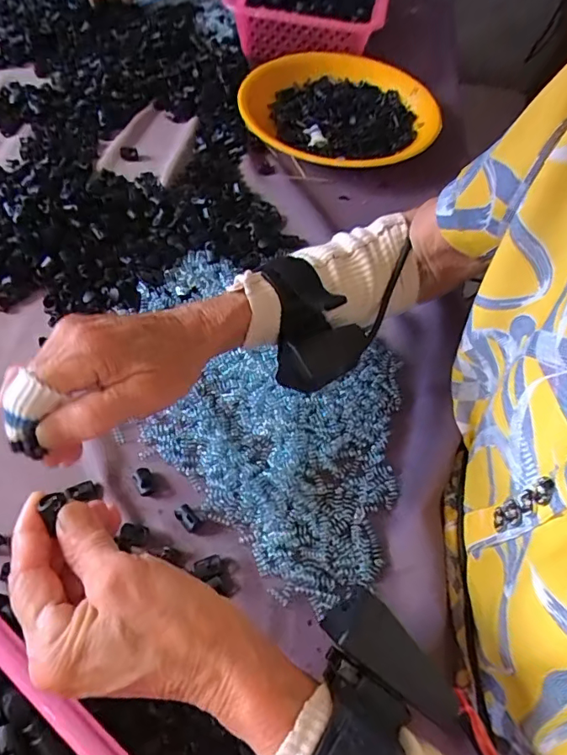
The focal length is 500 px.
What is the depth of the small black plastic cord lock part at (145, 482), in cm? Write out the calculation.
Edge pixels: (143, 467), (143, 496)
Actual size: about 2.2 cm
Size in the image = 496 - 467 = 29 px
Depth = focal length * actual size / size in the image = 500 * 2.2 / 29 = 37.9 cm
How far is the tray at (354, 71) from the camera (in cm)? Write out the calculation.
Edge pixels: (237, 102), (442, 118)
Actual size: about 26.0 cm
Size in the image = sqrt((442 - 237)^2 + (118 - 102)^2) = 206 px
Depth = focal length * actual size / size in the image = 500 * 26.0 / 206 = 63.1 cm
